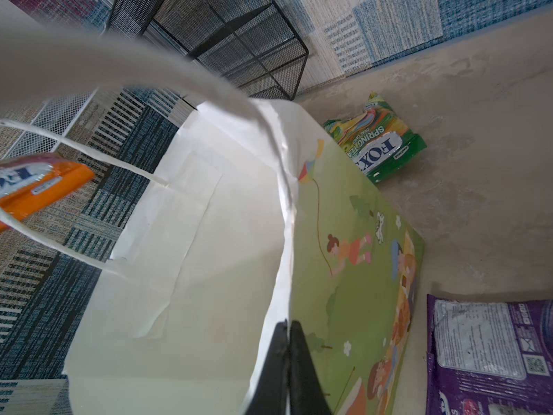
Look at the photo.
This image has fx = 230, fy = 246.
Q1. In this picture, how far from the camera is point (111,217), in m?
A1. 0.644

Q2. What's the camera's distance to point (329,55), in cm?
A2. 52.4

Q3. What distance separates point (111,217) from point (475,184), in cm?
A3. 77.9

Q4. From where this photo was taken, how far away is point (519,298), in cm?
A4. 21.0

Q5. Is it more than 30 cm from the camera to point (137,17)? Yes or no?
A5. yes

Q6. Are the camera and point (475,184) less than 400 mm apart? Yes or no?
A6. yes

